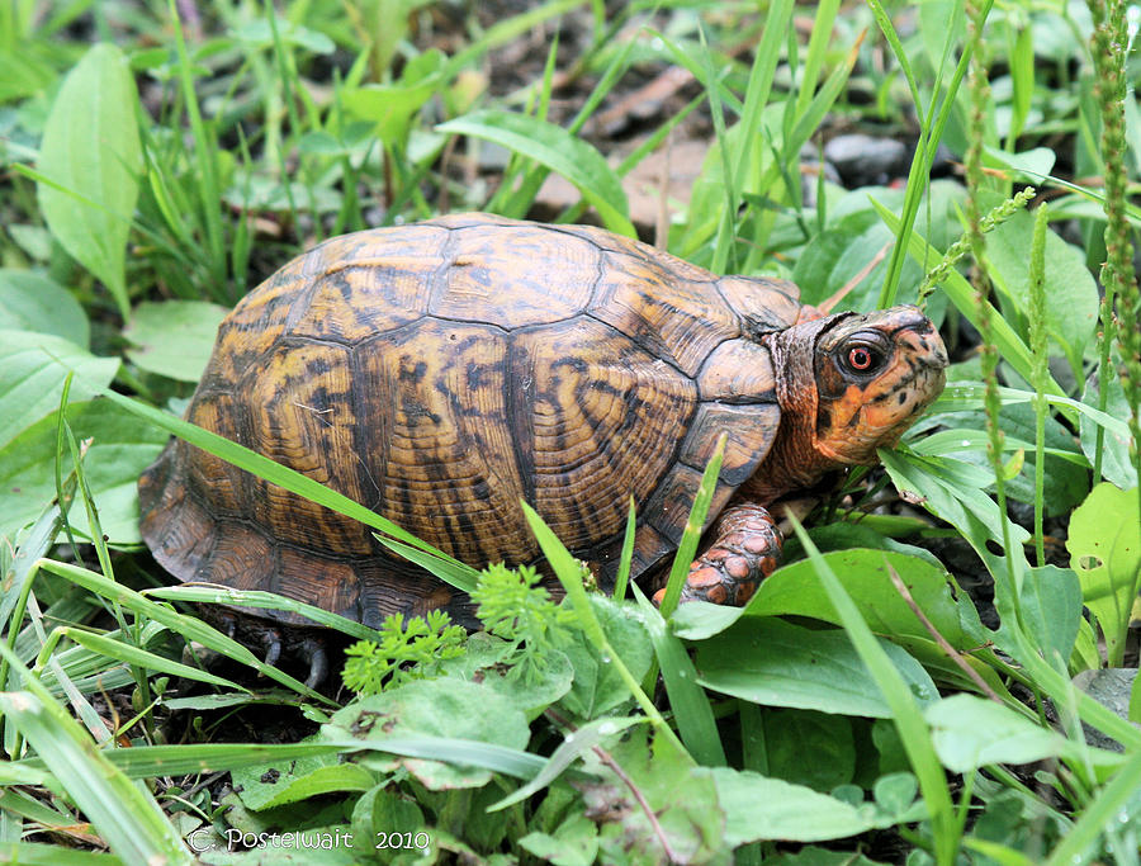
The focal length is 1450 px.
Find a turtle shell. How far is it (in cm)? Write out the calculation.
Location: (464, 407)
Opposite edges: (140, 483), (794, 316)
Size in the image = √((794 - 140)² + (483 - 316)²) = 675 px
Real size ≈ 14.6 cm
Depth = focal length · real size / size in the image = 1450 · 14.6 / 675 = 31.4 cm
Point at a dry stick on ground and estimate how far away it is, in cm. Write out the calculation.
Location: (940, 637)
Opposite edges: (884, 558), (998, 703)
Size in the image = √((998 - 884)² + (703 - 558)²) = 184 px
Real size ≈ 3.2 cm
Depth = focal length · real size / size in the image = 1450 · 3.2 / 184 = 25.2 cm
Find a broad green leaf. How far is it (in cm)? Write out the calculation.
Location: (94, 165)
Opposite edges: (94, 46), (124, 317)
Size in the image = √((124 - 94)² + (317 - 46)²) = 273 px
Real size ≈ 7.7 cm
Depth = focal length · real size / size in the image = 1450 · 7.7 / 273 = 40.9 cm
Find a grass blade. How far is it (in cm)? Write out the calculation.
Location: (174, 623)
Opposite edges: (42, 559), (331, 701)
Size in the image = √((331 - 42)² + (701 - 559)²) = 322 px
Real size ≈ 6.1 cm
Depth = focal length · real size / size in the image = 1450 · 6.1 / 322 = 27.5 cm
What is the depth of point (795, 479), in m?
0.320
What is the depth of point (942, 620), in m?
0.266
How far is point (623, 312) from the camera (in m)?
0.313
